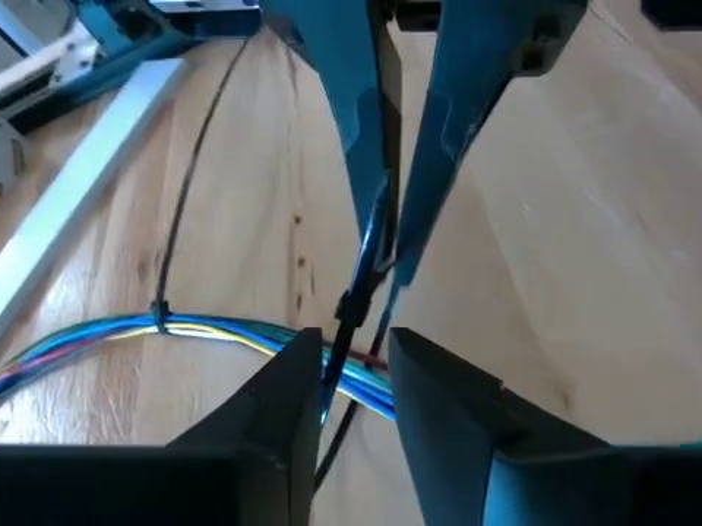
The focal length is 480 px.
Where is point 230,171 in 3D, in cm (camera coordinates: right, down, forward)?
(-7.5, -5.6, 28.7)

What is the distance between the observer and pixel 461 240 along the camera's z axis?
203 mm

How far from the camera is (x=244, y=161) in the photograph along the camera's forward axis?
0.940ft

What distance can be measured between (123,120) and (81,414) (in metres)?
0.231

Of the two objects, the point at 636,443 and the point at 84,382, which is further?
the point at 84,382

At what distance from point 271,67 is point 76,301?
205 millimetres

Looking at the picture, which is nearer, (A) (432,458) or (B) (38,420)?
(A) (432,458)

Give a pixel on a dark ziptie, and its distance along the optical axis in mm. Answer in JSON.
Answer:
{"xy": [161, 325], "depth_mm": 235}

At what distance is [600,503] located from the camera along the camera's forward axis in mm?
40

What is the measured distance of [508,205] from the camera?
0.204 m

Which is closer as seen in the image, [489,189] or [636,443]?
[636,443]

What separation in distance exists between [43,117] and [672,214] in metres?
0.488

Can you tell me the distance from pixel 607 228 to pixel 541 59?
9.2 cm

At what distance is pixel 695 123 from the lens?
195 millimetres

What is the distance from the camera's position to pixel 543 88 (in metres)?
0.233

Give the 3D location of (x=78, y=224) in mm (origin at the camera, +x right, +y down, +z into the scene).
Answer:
(-192, -27, 317)

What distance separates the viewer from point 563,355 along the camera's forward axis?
6.48 inches

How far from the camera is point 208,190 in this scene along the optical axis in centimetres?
28.5
